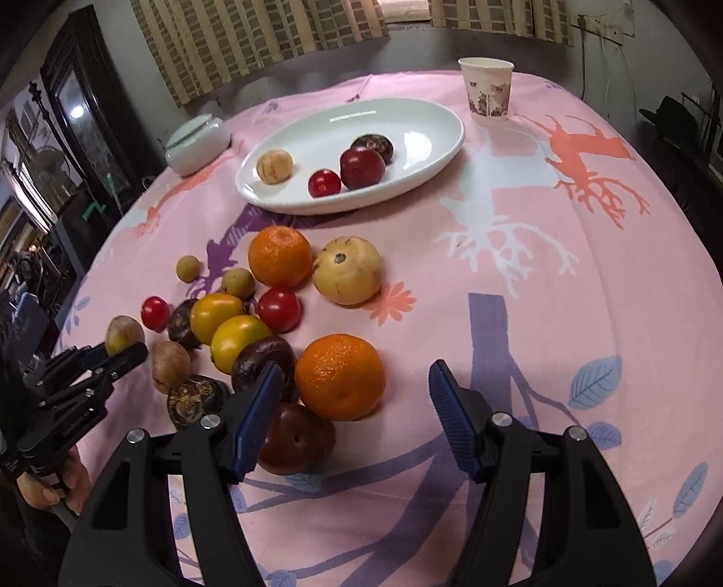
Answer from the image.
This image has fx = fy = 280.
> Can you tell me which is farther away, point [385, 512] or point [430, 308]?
point [430, 308]
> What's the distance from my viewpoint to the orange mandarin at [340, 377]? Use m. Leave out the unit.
0.121
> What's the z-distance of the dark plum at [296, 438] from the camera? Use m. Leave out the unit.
0.115
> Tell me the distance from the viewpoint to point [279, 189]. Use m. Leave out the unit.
0.279
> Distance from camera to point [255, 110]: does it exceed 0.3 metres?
yes
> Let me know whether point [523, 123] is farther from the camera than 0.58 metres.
no
